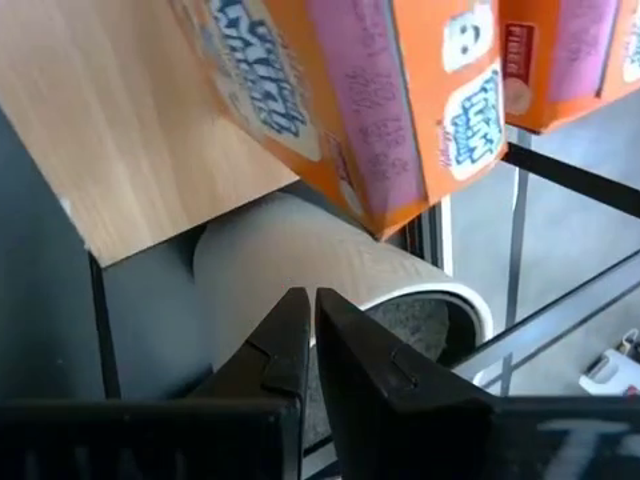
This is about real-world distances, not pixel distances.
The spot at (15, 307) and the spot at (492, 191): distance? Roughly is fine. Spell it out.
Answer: One thousand seven hundred sixty-four millimetres
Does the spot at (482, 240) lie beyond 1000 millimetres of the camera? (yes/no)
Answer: Yes
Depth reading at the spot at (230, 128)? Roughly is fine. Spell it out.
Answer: Two hundred millimetres
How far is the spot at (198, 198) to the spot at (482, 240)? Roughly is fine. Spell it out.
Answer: One thousand eight hundred twenty-eight millimetres
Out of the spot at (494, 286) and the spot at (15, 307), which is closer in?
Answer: The spot at (15, 307)
